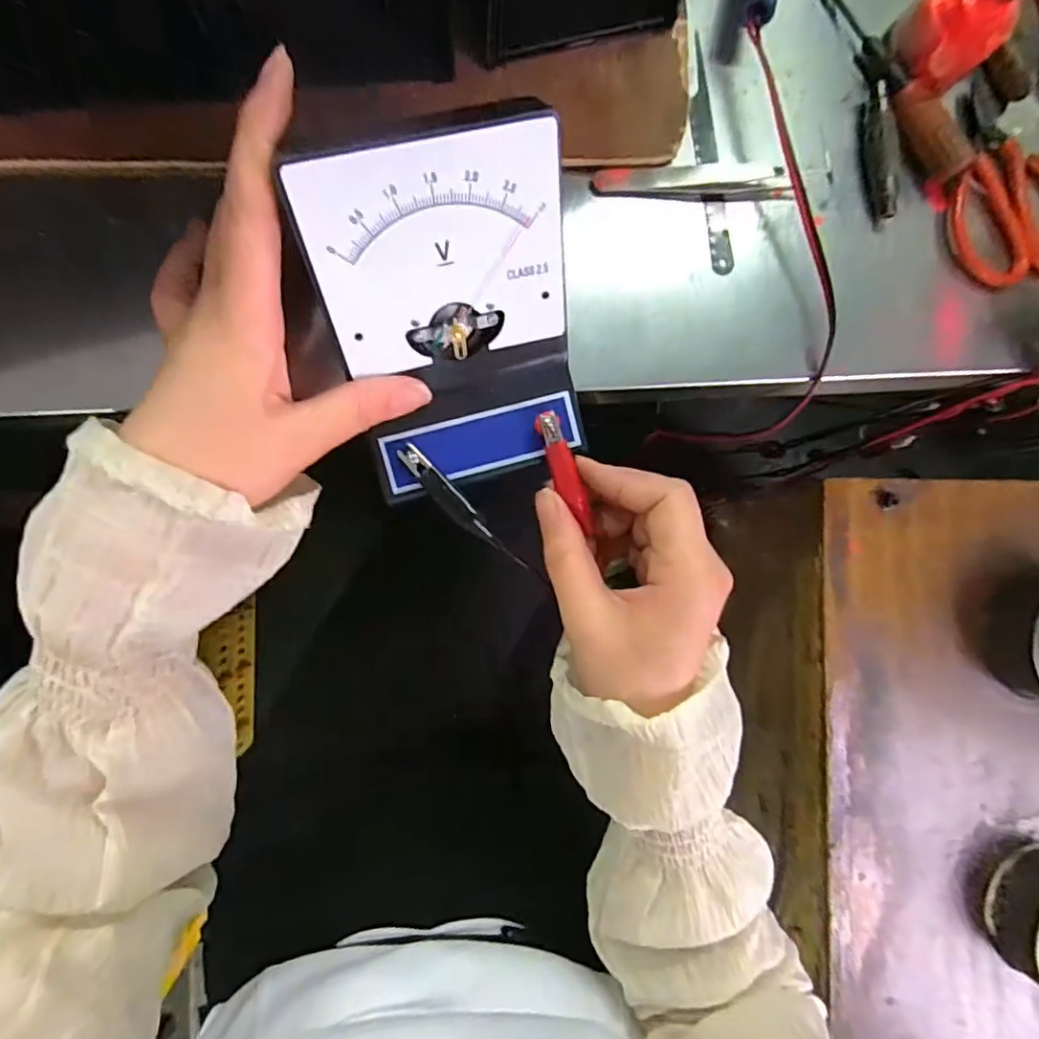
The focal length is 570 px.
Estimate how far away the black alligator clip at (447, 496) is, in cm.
24.6
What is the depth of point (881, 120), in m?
0.290
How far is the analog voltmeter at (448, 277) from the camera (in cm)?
22.3
